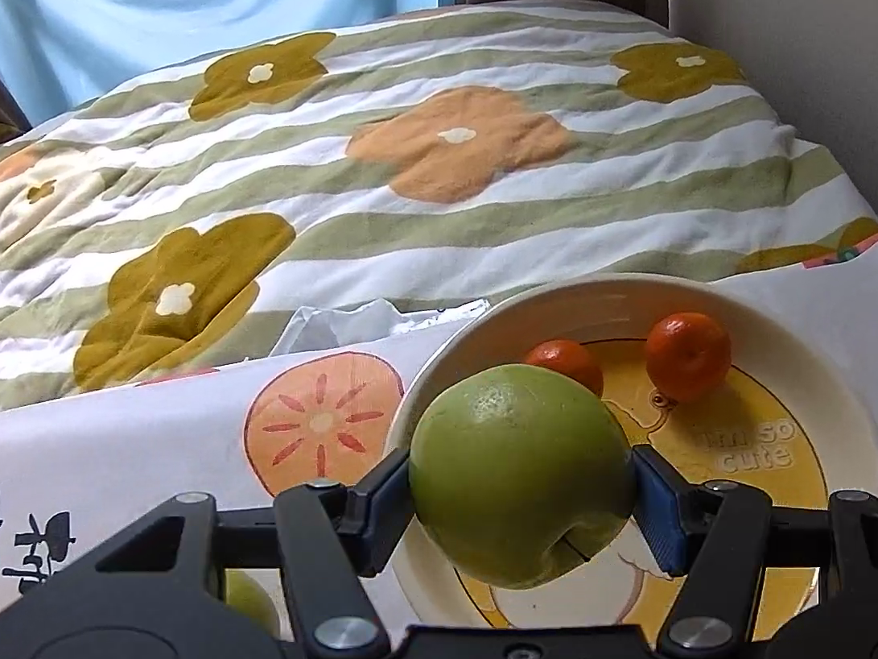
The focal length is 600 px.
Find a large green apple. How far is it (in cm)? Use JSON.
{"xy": [522, 479], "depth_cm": 11.7}
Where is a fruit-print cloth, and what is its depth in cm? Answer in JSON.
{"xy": [71, 469], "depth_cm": 24.7}
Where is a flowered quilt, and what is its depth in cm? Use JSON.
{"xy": [442, 156], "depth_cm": 74.4}
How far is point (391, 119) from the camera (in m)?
0.814
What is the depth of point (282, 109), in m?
0.866
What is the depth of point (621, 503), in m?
0.124
